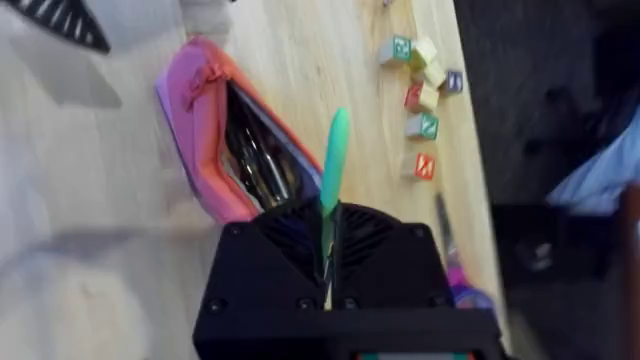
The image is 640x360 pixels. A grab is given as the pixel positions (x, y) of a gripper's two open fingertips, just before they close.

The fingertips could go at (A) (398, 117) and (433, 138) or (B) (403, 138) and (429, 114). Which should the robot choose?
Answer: A

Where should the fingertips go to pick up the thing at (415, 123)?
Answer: [[398, 130], [431, 141]]

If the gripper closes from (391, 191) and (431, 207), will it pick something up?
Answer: No

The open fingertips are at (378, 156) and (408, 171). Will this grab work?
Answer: No

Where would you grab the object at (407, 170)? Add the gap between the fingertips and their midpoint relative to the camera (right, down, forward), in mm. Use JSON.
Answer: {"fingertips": [[406, 190], [415, 146]], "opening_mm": 63, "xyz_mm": [117, -9, 494]}

